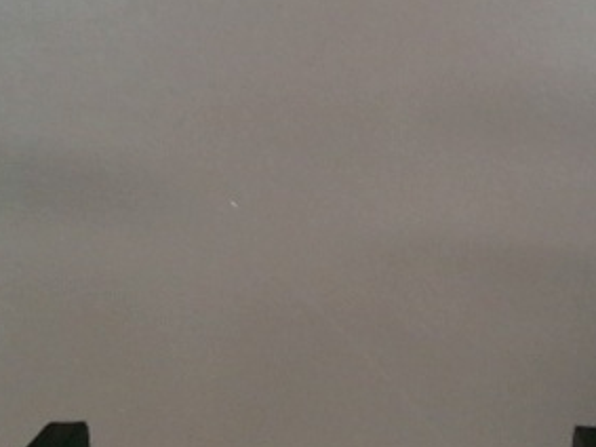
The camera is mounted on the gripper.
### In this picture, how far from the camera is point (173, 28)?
About 40.9 cm.

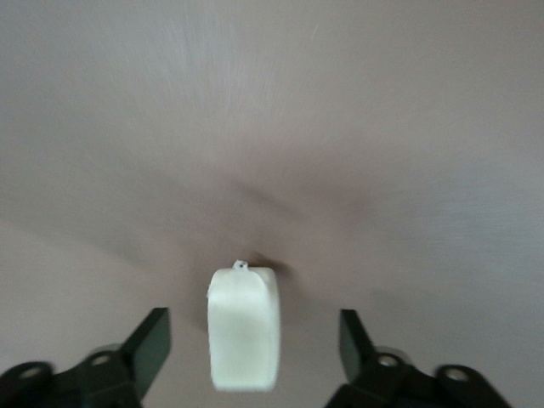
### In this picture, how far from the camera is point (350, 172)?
About 18.3 cm.

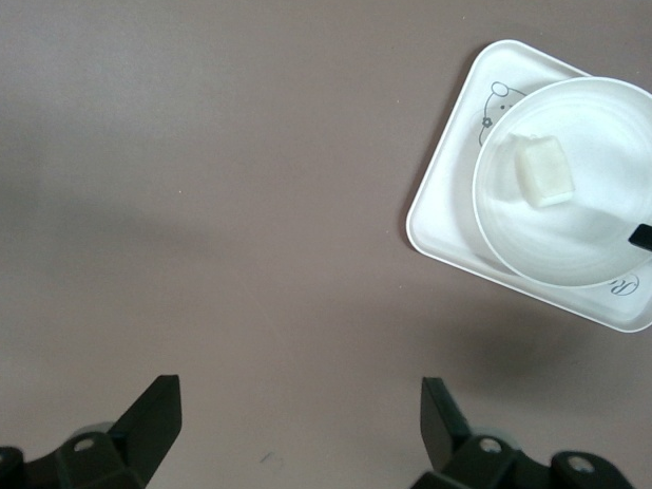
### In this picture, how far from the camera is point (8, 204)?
About 40.4 cm.

